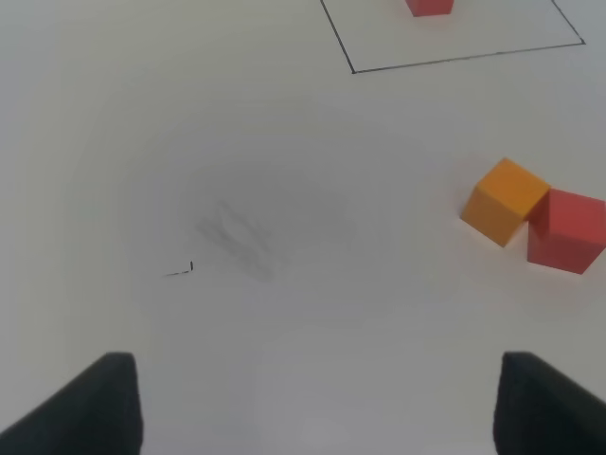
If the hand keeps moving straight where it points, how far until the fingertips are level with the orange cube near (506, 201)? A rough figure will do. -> 26 centimeters
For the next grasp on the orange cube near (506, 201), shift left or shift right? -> Right
